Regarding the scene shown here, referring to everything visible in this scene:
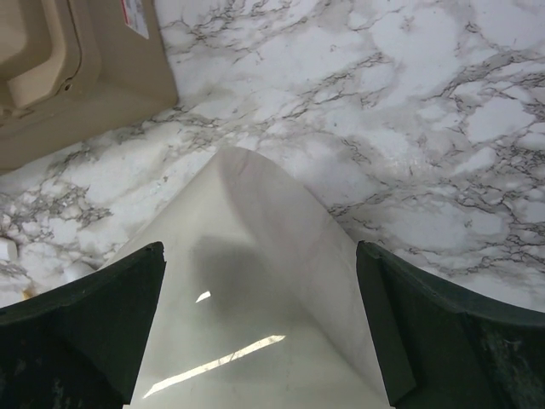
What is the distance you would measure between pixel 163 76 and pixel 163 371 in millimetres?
355

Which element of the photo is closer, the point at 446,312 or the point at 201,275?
the point at 446,312

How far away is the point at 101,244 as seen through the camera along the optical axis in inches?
19.16

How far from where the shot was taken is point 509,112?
322 millimetres

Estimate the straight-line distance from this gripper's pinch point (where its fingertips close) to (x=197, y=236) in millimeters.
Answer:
29

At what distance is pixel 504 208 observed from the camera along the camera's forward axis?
32.9 centimetres

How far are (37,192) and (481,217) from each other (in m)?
0.61

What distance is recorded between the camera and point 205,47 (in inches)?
16.35

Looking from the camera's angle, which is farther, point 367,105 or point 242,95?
point 242,95

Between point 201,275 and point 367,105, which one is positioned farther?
point 367,105

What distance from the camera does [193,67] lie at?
0.42 meters

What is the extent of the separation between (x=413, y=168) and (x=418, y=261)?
0.327ft

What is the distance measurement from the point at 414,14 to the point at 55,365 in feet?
1.33

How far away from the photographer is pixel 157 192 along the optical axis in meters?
0.45

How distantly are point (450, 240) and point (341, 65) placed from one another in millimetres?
222

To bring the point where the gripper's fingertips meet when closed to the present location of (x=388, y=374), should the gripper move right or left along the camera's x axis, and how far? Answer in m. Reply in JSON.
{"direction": "right", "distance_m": 0.044}

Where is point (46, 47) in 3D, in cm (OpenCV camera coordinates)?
(-16.9, -11.8, 24.3)

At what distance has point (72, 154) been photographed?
49.1cm

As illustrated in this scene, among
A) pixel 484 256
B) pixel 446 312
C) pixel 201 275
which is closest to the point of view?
pixel 446 312

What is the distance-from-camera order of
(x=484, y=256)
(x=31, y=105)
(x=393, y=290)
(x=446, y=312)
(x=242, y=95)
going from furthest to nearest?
(x=242, y=95), (x=484, y=256), (x=31, y=105), (x=393, y=290), (x=446, y=312)

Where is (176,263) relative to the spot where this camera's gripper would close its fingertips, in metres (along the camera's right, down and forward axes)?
(-0.038, 0.006, 0.000)

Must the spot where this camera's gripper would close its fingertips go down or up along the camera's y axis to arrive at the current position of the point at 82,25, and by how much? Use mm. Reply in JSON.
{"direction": "up", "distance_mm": 164}

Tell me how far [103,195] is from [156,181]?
0.09 meters

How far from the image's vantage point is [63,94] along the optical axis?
0.27 meters

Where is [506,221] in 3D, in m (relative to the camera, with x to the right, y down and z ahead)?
(0.231, 0.014, 0.330)

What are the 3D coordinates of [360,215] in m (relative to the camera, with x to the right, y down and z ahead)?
(0.095, 0.009, 0.372)

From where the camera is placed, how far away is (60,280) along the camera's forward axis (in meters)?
0.52
